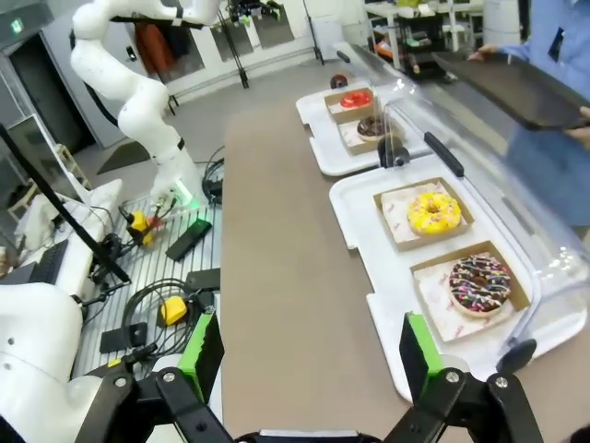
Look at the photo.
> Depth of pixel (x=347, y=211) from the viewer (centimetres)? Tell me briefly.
The z-distance from the camera to pixel (x=347, y=211) is 63.6 cm.
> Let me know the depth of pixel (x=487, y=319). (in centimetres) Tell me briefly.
The distance between the lens and pixel (x=487, y=319) is 40.4 cm.
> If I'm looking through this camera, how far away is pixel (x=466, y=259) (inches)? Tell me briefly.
Along the camera's viewing axis, pixel (x=466, y=259) is 17.7 in out.
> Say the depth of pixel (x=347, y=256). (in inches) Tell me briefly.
Pixel (x=347, y=256) is at a depth of 22.3 in.
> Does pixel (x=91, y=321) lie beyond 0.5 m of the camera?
Yes
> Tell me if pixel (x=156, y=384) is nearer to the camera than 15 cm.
Yes
